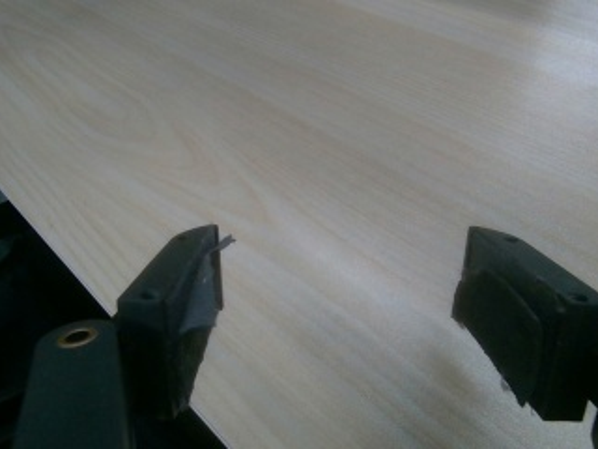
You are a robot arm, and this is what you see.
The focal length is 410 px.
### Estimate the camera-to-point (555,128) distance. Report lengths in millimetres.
158 mm

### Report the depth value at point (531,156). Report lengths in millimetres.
154 mm

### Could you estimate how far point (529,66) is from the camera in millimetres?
178 mm

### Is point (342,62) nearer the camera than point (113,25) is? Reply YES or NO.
YES

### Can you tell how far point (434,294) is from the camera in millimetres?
131 mm

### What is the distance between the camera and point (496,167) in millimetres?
153 mm

